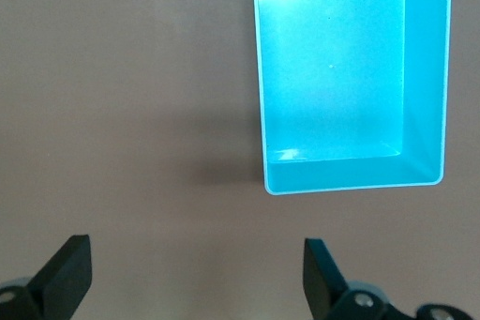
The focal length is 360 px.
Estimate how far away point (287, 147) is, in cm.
58.8
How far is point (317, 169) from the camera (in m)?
0.56
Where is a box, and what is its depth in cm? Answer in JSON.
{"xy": [421, 57], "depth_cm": 51.1}
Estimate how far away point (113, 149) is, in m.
0.60
